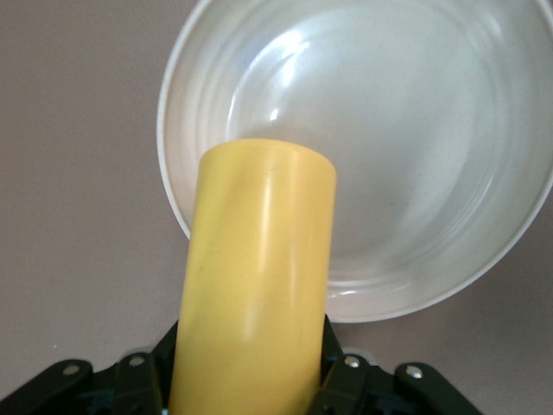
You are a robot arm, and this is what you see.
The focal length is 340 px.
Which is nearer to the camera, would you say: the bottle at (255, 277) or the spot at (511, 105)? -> In the comparison between the bottle at (255, 277) and the spot at (511, 105), the closer to the camera is the bottle at (255, 277).
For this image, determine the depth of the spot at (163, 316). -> The camera sees the spot at (163, 316) at a depth of 24.1 cm.
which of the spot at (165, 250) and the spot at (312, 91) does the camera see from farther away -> In this photo, of the spot at (165, 250) and the spot at (312, 91), the more distant one is the spot at (165, 250).
